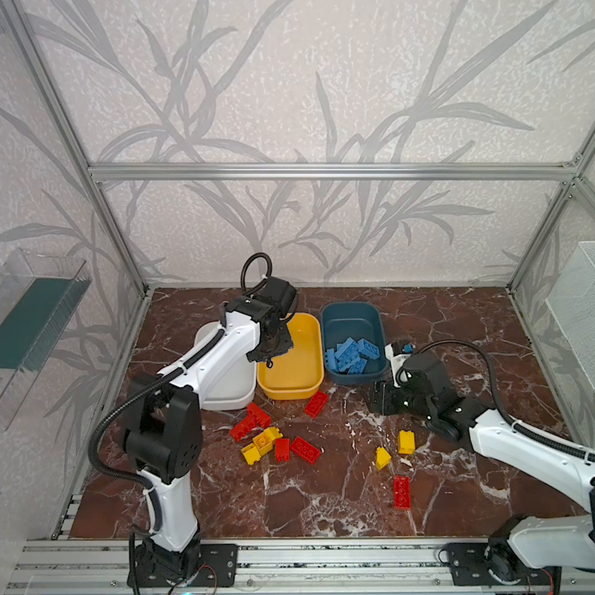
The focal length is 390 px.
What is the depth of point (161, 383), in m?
0.49
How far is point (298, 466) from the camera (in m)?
0.88
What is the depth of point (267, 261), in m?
0.78
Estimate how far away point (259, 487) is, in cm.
84.8
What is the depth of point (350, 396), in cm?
99.1
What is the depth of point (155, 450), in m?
0.50
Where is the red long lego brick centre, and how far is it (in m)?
(300, 446), 0.889 m
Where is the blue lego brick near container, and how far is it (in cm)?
(364, 346), 101.6 cm
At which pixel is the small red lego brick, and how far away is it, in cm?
(283, 448), 87.6 cm
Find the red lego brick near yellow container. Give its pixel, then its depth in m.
(320, 399), 0.961 m
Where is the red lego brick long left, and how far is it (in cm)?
(241, 430), 90.3 cm
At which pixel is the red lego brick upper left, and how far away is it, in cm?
(256, 417), 91.9 cm
